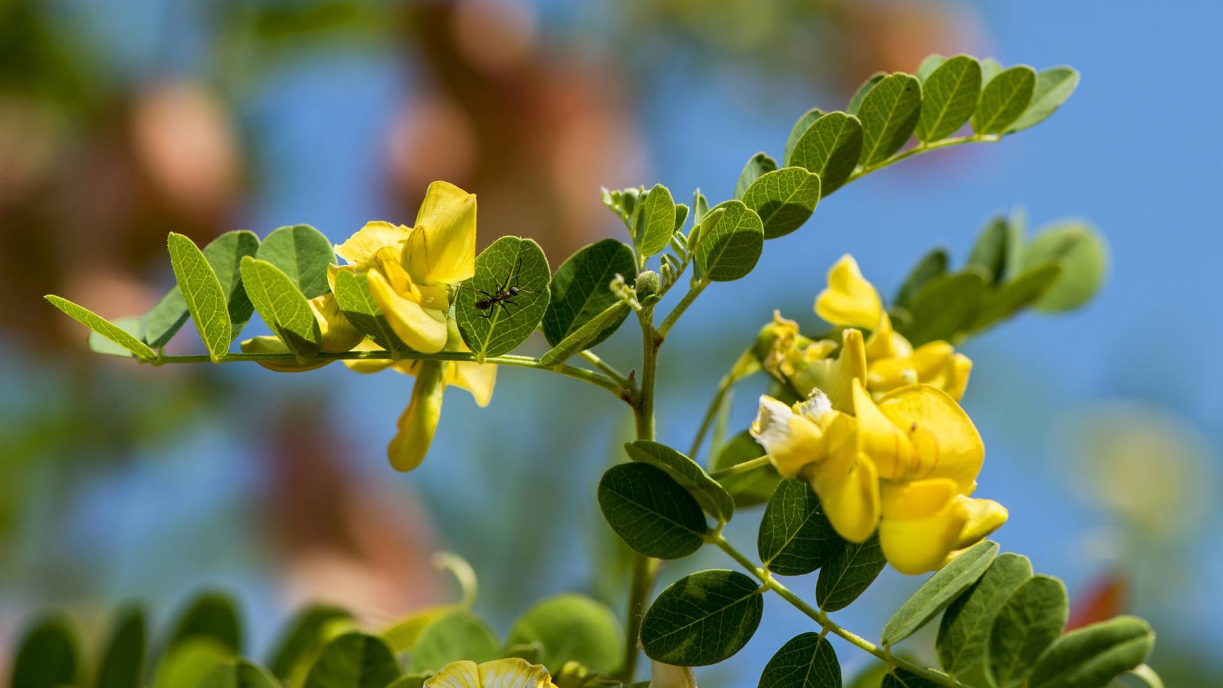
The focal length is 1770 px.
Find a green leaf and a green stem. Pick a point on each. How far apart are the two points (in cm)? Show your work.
Green leaf: pixel (202, 294), depth: about 24.5 cm
Green stem: pixel (411, 355), depth: about 23.6 cm
Gap in the image plane: about 3.1 cm
Depth gap = 24.5 - 23.6 = 0.9 cm
Distance = sqrt(gap in the image plane^2 + depth gap^2) = sqrt(3.1^2 + 0.9^2) = 3.2 cm
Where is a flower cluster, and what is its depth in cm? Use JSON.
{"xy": [878, 430], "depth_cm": 21.5}
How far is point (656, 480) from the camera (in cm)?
23.3
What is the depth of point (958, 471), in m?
0.221
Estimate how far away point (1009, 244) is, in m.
0.322
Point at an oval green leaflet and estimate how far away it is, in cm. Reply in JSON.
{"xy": [702, 618], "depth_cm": 23.1}
